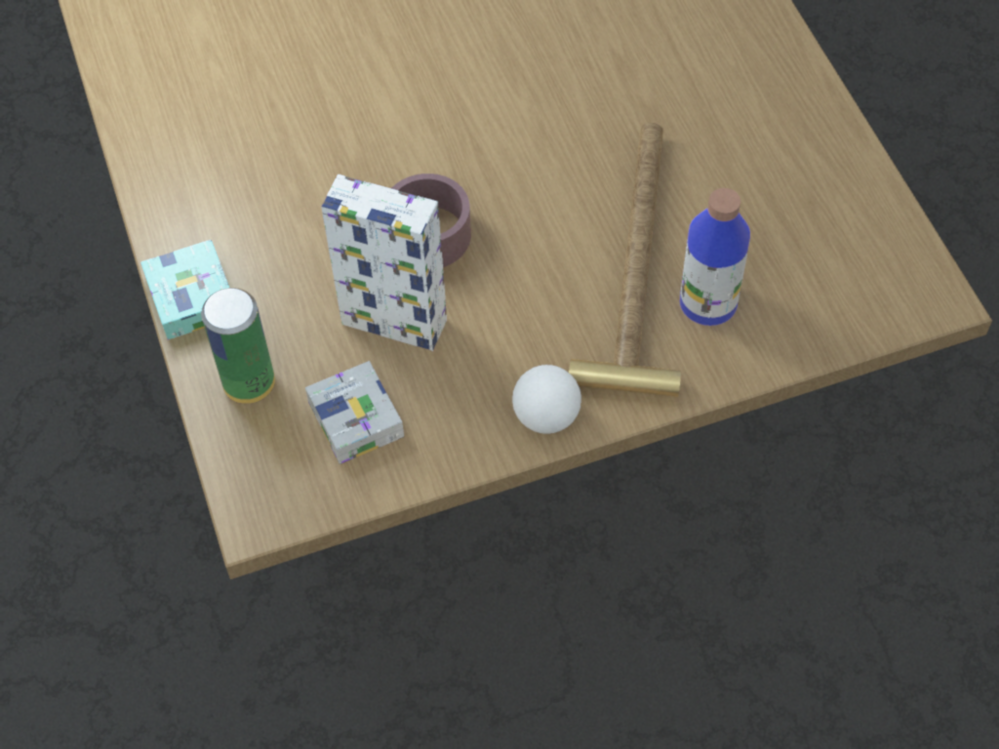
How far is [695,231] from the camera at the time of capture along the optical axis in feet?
5.222

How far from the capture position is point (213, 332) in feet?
5.040

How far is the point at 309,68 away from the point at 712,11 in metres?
0.473

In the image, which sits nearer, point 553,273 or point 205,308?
point 205,308

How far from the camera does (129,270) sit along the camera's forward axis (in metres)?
2.728

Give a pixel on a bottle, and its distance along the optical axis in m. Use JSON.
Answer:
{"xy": [715, 260], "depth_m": 1.590}

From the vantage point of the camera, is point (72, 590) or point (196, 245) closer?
point (196, 245)

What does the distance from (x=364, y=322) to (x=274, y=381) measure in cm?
10.9

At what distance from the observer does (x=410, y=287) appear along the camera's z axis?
158.8cm

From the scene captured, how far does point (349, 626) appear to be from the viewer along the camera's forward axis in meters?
2.383

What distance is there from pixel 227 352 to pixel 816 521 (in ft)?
3.887

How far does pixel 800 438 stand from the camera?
2.537 meters

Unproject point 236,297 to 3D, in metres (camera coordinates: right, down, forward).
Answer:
(-0.248, -0.072, 1.549)

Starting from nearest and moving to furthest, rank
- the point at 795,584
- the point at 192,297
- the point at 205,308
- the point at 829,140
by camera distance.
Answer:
1. the point at 205,308
2. the point at 192,297
3. the point at 829,140
4. the point at 795,584

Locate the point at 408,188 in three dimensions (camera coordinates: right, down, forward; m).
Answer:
(-0.096, -0.196, 1.736)

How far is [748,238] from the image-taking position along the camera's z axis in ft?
5.232

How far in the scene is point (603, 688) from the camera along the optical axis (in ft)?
7.632

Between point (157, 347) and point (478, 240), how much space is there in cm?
104.6
